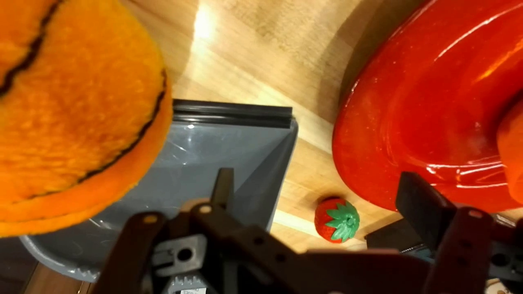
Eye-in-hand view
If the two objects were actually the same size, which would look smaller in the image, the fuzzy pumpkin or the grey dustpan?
The grey dustpan
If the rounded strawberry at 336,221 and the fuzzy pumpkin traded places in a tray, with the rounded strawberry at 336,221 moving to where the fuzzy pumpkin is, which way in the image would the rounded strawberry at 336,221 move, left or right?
Left
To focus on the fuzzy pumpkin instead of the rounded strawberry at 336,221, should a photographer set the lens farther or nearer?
Nearer
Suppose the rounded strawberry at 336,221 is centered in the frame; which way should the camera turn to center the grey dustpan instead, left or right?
Left
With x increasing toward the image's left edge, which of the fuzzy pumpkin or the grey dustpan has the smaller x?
The grey dustpan
